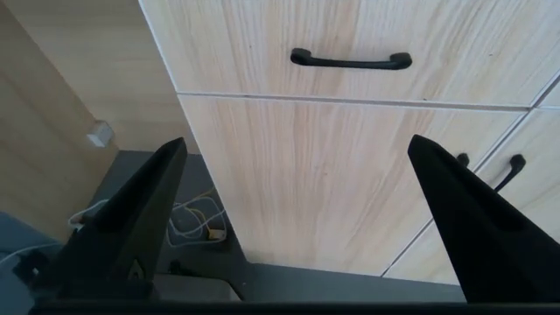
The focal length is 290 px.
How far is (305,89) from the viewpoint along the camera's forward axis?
0.362 metres

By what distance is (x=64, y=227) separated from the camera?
1.110 m

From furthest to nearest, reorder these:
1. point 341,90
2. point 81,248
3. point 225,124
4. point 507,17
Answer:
point 225,124, point 341,90, point 507,17, point 81,248

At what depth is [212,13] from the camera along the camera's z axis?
0.292 m

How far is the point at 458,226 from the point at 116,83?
1192 millimetres

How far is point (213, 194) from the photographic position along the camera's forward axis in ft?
3.969

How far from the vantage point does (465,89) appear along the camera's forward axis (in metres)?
0.342

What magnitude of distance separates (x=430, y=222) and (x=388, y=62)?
1.551 ft

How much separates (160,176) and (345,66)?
268mm

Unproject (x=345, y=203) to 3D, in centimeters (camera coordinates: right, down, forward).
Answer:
(13.8, 9.2, 59.9)

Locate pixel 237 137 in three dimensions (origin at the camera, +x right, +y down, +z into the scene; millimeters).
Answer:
(-66, -34, 453)

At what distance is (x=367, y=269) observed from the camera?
3.176 feet

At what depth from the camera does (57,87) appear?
3.374ft

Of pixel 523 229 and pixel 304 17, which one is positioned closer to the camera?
pixel 523 229

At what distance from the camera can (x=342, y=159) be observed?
476 mm

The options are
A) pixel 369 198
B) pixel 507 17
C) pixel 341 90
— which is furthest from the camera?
pixel 369 198

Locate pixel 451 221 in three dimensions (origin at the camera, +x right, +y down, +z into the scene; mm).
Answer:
(58, 21, 96)

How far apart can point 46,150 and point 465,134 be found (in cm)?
124.8

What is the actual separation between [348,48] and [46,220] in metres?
1.228

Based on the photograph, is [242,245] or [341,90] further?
[242,245]

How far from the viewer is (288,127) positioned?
423 millimetres

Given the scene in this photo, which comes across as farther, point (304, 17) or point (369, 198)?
point (369, 198)

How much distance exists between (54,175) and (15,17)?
0.528 metres
